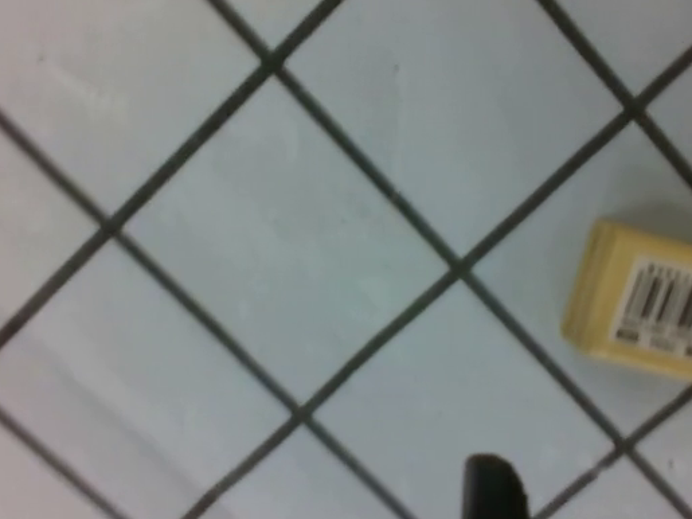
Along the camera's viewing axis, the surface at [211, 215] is 16 inches out.
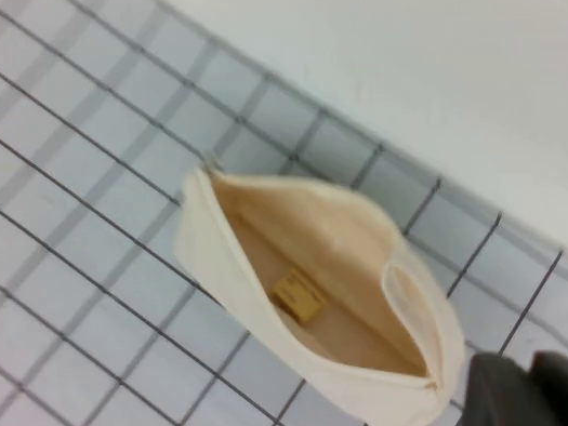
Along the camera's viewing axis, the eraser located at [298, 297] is 18 inches out.
